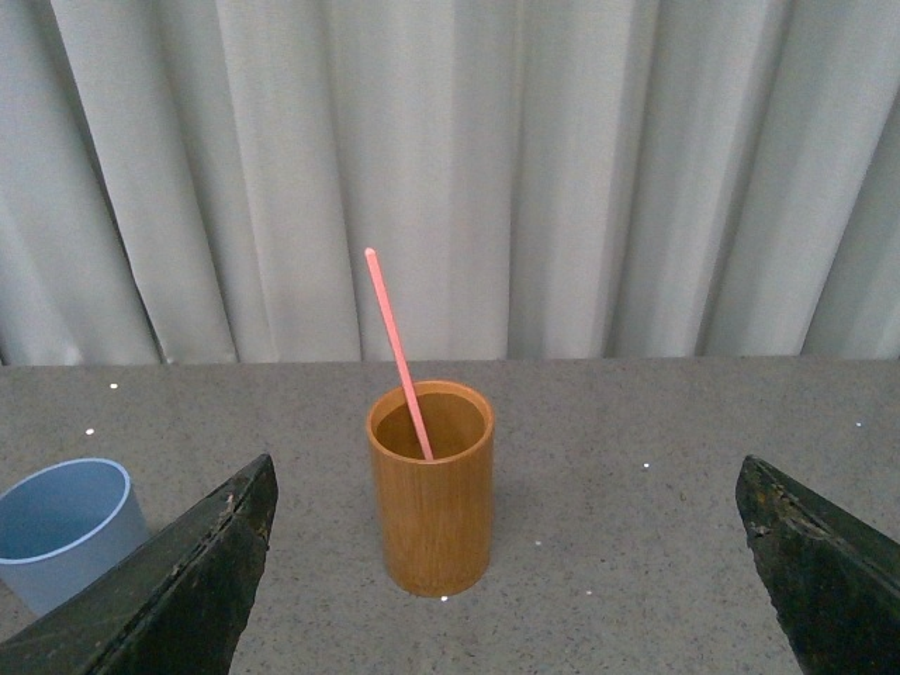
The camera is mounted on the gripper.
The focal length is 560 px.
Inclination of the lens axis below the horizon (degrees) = 31 deg
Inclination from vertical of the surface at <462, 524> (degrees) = 0 deg
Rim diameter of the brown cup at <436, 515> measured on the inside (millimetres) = 75 millimeters
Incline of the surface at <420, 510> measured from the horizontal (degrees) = 90 deg
